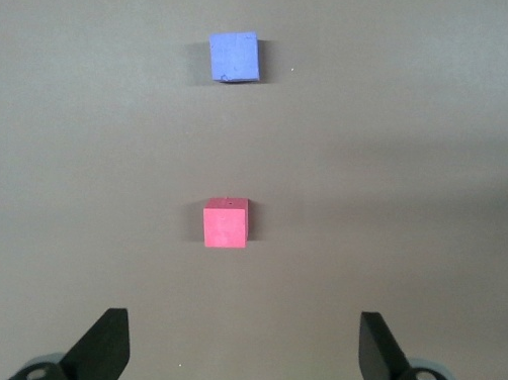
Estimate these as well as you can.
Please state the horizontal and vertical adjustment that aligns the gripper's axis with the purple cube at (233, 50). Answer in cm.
Move the gripper 3.8cm to the left and 21.0cm up.

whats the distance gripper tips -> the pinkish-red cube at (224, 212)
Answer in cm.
40.1cm from the fingertips.

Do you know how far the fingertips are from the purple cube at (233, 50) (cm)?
Estimated at 42.6cm.

